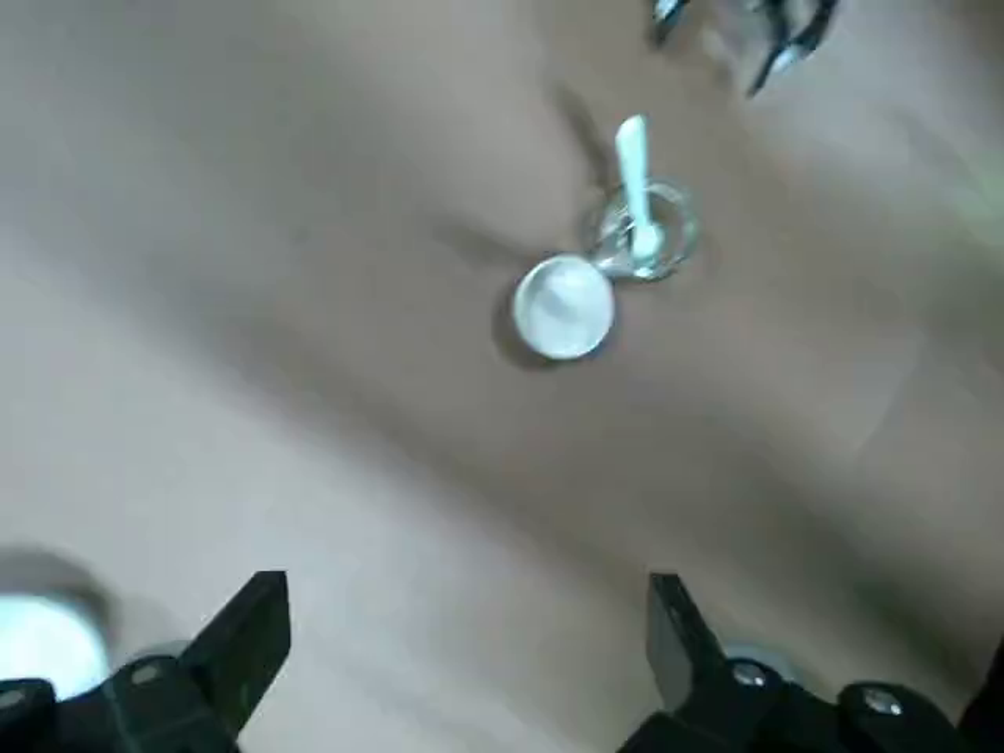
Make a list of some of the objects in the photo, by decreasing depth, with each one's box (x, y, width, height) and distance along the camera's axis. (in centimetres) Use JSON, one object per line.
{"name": "clear glass cup", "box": [591, 179, 109, 102], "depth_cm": 54.4}
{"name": "white round object", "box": [513, 254, 102, 107], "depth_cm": 51.5}
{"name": "white round object", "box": [0, 595, 110, 105], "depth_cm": 41.6}

